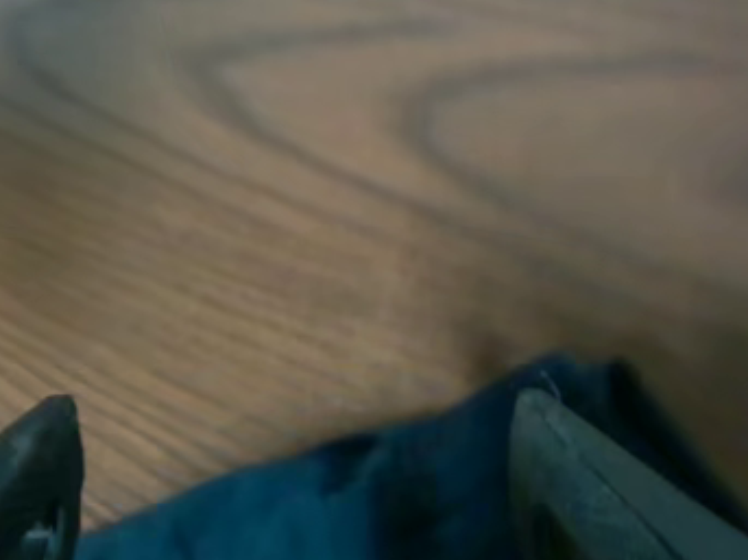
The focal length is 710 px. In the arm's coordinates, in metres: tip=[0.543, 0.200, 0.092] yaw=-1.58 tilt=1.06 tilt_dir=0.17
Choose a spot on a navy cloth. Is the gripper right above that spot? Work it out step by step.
Navy cloth: pixel (371, 515)
Where the gripper would land: (384, 533)
Error right in the picture ≈ -0.003 m
Error up in the picture ≈ 0.004 m
Picture right, in the arm's axes = (cos(yaw), sin(yaw)) = (cos(-1.58), sin(-1.58)) = (-0.009, -1.000)
Picture up, in the arm's axes = (-sin(yaw), cos(yaw)) = (1.000, -0.009)
Move = error right × picture right + error up × picture up = -0.003 × (-0.009, -1.000) + 0.004 × (1.000, -0.009) = (0.004, 0.003) m
New position = tip + move = (0.543, 0.200) + (0.004, 0.003) = (0.547, 0.203) m
Distance to move = √(0.004² + 0.003²) = 0.005 m
Lined up (within 0.02 m)? 0.005 < 0.02, so yes
